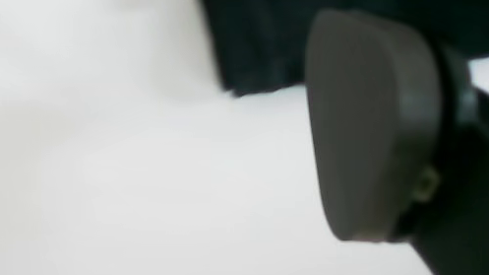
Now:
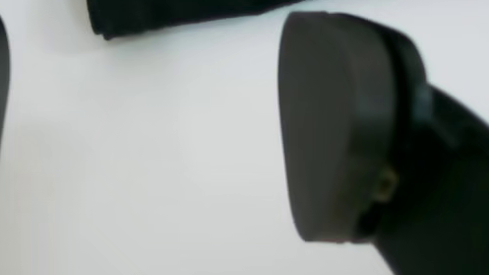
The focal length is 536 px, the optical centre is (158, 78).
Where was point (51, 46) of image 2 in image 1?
[166, 99]
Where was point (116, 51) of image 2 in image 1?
[238, 107]
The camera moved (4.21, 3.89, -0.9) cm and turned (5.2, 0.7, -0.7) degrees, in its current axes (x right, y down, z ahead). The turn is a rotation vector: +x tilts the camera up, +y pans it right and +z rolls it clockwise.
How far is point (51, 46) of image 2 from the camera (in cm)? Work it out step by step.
Same point in image 1: (166, 99)
Lens distortion: small
Without the rotation = (166, 99) rotated by (-5.2, -0.7, 0.7) degrees = (159, 148)
Shift in x = 159 - 51 = 108 px
Pixels from centre = 159 - 158 = 1 px
Depth = (focal length * move right - pixels from centre * move ahead) / shift = (536 * 4.21 - 1 * (-0.9)) / 108 = (2256.56 - (-0.9)) / 108 = 2257.46 / 108 = 20.9 cm
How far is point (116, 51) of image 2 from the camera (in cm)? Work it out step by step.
Same point in image 1: (238, 107)
Lens distortion: small
Without the rotation = (238, 107) rotated by (-5.2, -0.7, 0.7) degrees = (231, 157)
Shift in x = 231 - 116 = 115 px
Pixels from centre = 231 - 158 = 73 px
Depth = (focal length * move right - pixels from centre * move ahead) / shift = (536 * 4.21 - 73 * (-0.9)) / 115 = (2256.56 - (-65.7)) / 115 = 2322.26 / 115 = 20.2 cm
